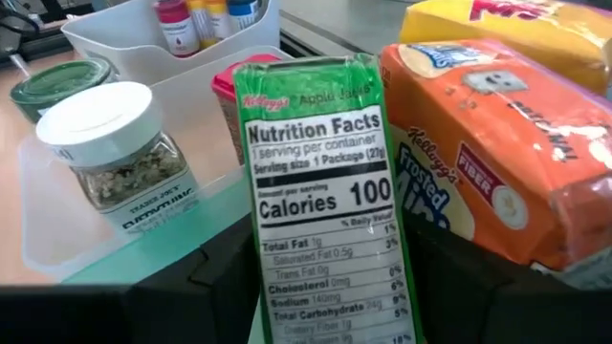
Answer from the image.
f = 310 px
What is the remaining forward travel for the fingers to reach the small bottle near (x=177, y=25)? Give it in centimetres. roughly 28.4 cm
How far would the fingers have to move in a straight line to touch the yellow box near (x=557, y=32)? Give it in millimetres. roughly 93 mm
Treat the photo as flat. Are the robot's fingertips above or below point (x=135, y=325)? above
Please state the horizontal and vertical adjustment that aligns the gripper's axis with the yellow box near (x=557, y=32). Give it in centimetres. right: 6.9 cm / up: 6.2 cm
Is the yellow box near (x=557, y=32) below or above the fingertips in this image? above
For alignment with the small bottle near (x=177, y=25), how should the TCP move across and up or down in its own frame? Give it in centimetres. left: 15.4 cm / up: 8.6 cm
